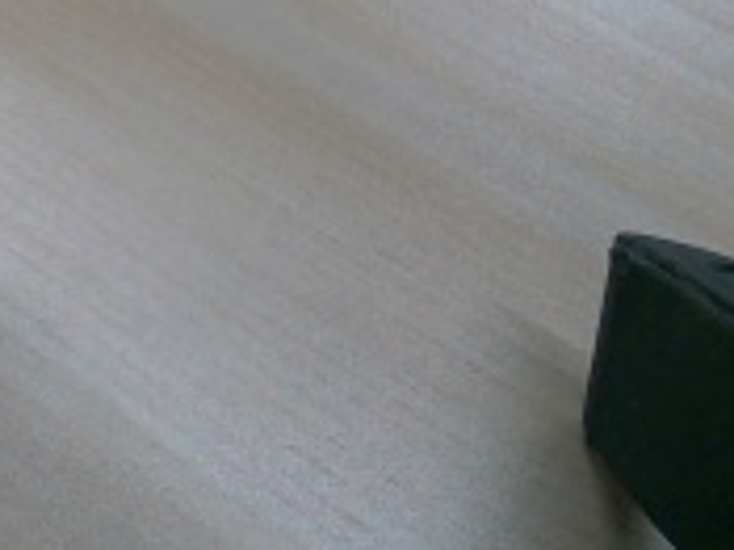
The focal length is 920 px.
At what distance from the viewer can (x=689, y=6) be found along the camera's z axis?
147mm

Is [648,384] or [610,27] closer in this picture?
[648,384]

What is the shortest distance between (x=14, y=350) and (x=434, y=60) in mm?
71

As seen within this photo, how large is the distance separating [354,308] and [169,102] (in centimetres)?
3.8

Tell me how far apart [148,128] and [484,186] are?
45 mm

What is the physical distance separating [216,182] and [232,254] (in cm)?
1.1

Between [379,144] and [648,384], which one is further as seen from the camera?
[379,144]

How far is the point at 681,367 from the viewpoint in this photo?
85 millimetres

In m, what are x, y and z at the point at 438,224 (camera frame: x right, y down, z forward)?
(0.009, -0.007, 0.122)

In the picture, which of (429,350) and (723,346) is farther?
(429,350)

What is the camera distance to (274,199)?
0.119 m

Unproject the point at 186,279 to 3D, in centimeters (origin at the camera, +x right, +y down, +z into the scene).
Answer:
(-2.2, 0.1, 11.2)

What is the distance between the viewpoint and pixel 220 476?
0.102 meters

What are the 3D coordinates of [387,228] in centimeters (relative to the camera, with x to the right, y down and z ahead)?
(0.2, -0.6, 12.0)

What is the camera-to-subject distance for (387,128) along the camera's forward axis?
0.127 metres

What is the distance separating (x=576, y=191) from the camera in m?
0.128

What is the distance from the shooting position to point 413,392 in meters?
0.111

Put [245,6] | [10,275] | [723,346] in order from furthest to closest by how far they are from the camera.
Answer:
[245,6] → [10,275] → [723,346]

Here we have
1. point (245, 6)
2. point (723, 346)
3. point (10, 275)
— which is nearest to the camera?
point (723, 346)

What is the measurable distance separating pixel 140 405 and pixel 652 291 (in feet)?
0.179

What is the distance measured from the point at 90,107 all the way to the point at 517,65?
6.1 cm

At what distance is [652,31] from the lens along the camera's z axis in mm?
143

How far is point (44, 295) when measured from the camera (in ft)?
0.350
